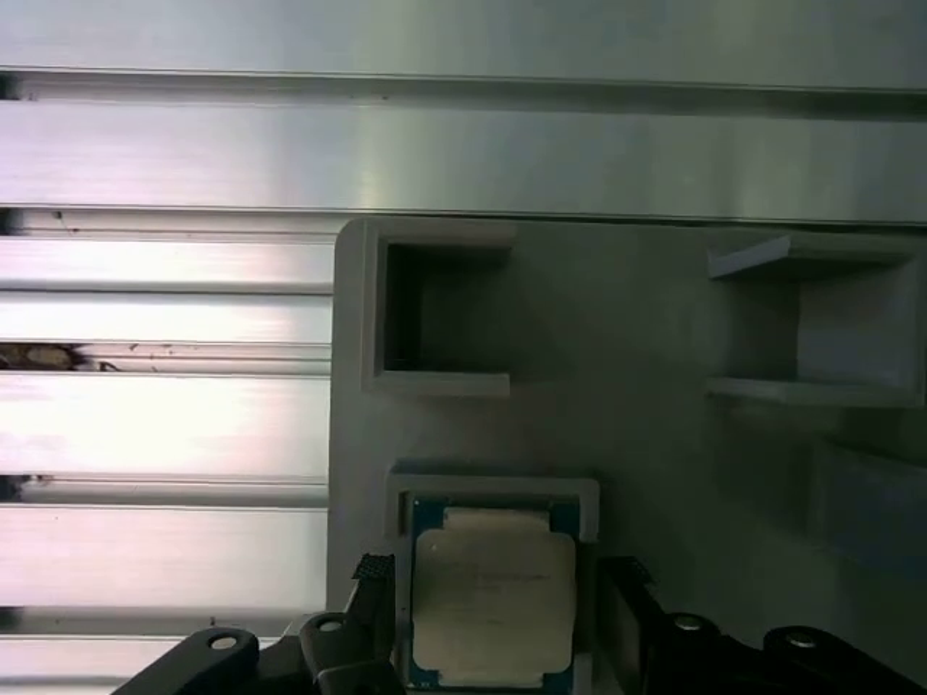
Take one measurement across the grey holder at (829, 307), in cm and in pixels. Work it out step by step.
Real size ≈ 3.8 cm
Edge pixels: (816, 404), (818, 235)
Size in pixels = √((818 − 816)² + (404 − 235)²) = 169 px
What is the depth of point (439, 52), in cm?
16.7
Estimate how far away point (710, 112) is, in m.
0.170
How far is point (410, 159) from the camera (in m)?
0.168
